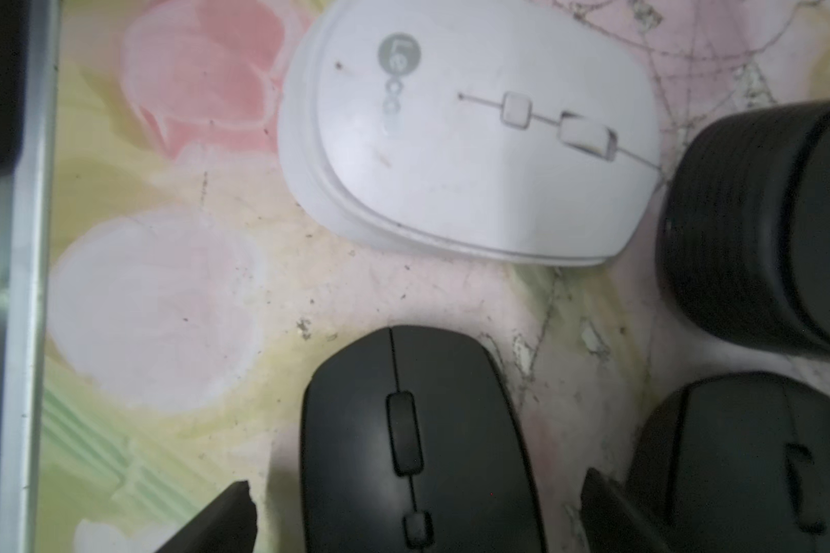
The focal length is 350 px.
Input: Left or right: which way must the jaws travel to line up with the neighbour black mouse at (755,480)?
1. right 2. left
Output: 1
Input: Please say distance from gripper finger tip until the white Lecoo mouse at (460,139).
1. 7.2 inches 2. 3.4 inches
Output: 2
